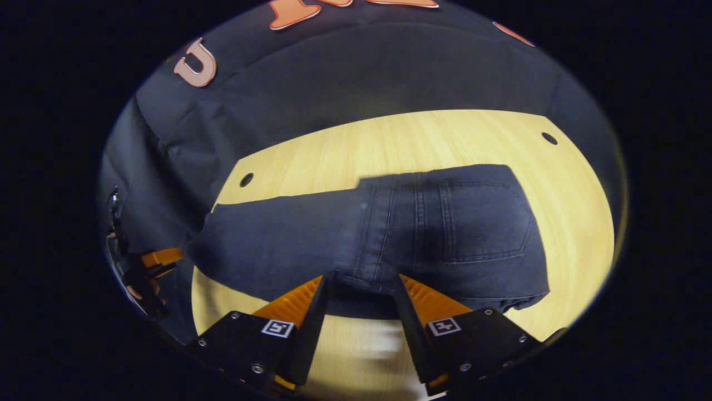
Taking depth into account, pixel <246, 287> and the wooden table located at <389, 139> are 44.5 centimeters apart.
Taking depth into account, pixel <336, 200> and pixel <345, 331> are 22.0 centimeters apart.
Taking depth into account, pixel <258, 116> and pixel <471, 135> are 57.9 centimeters apart.
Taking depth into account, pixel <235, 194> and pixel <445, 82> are 68.4 centimeters apart.
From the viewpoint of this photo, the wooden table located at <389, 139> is 37.4 centimeters away.
